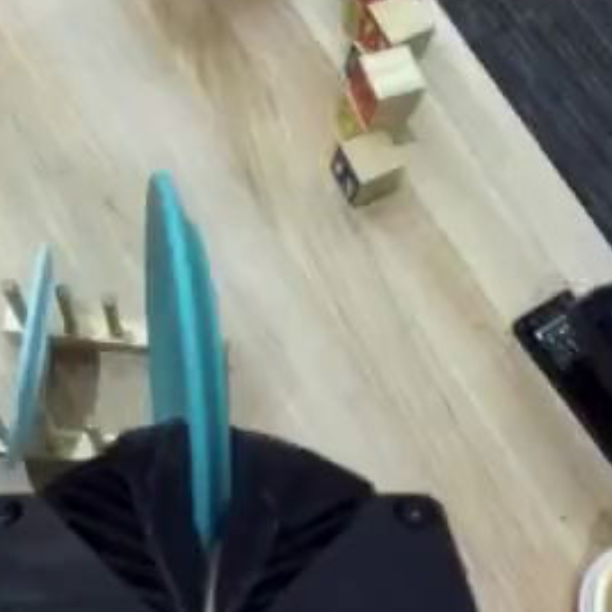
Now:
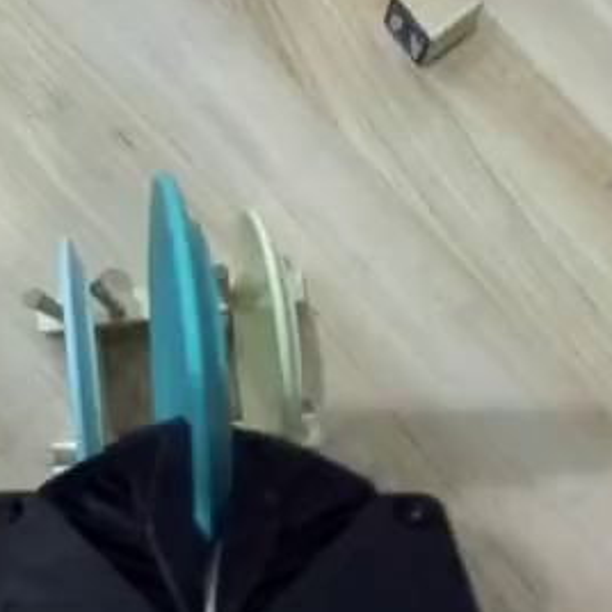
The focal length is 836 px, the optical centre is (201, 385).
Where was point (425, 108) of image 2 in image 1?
[349, 236]
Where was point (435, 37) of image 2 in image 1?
[364, 183]
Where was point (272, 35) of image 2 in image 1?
[244, 157]
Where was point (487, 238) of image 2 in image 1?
[379, 344]
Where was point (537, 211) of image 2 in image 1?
[421, 332]
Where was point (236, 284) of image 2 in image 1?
hidden
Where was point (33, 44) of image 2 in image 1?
[56, 119]
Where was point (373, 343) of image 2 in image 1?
[272, 405]
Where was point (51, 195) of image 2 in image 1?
[40, 232]
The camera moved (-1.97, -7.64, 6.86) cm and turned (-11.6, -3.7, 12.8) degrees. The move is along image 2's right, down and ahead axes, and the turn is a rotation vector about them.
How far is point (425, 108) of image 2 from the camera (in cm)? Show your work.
Same point in image 1: (349, 236)
Lens distortion: small
Without the rotation = (349, 236) rotated by (11.6, 3.7, -12.8) degrees = (357, 12)
Shift in y = 12 - 108 = -96 px
Pixels from centre = 12 - 385 = -373 px
Depth = (focal length * move down - pixels from centre * move ahead) / shift = (836 * (-7.64) - (-373) * 6.86) / (-96) = (-6387.04 - (-2558.78)) / (-96) = -3828.26 / (-96) = 39.9 cm
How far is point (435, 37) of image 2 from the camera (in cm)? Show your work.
Same point in image 1: (364, 183)
Lens distortion: small
Without the rotation = (364, 183) rotated by (11.6, 3.7, -12.8) degrees = (362, -53)
Shift in y = -53 - 37 = -90 px
Pixels from centre = -53 - 385 = -438 px
Depth = (focal length * move down - pixels from centre * move ahead) / shift = (836 * (-7.64) - (-438) * 6.86) / (-90) = (-6387.04 - (-3004.68)) / (-90) = -3382.36 / (-90) = 37.6 cm
